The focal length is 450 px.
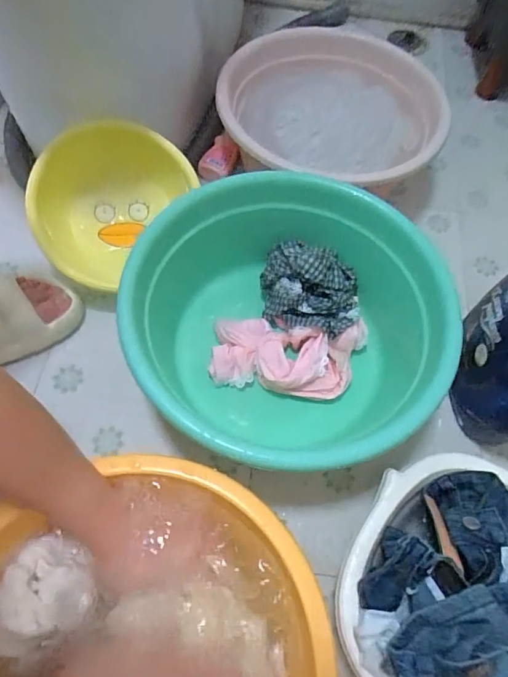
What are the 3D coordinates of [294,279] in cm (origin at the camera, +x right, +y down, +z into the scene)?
(5.5, -8.1, 62.1)

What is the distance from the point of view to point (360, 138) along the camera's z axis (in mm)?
739

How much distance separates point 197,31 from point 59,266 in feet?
1.507

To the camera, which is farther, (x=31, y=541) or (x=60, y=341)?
(x=60, y=341)

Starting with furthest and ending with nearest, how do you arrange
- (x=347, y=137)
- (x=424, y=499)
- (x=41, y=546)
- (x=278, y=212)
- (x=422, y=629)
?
(x=347, y=137) > (x=278, y=212) > (x=424, y=499) > (x=41, y=546) > (x=422, y=629)

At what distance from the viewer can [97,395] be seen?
610mm

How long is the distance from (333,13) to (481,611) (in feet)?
3.768

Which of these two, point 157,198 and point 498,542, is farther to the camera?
point 157,198

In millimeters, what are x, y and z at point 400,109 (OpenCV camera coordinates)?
(237, -373, 738)

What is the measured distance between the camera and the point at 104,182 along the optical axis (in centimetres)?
67.6

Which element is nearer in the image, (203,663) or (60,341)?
(203,663)

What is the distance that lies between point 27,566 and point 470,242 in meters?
0.770

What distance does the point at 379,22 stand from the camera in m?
1.019

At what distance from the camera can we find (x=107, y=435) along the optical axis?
0.591 metres

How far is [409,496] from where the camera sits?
0.498 metres

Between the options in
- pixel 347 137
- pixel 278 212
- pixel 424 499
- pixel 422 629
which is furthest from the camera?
pixel 347 137

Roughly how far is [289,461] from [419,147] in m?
0.510

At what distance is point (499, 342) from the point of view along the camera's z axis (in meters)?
0.531

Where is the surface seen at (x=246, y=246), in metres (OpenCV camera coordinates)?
(-0.011, -0.140, 0.693)

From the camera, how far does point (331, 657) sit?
399 mm

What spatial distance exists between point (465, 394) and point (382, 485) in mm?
181

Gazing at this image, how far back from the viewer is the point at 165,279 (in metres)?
0.700

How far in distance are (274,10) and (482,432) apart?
3.371 ft
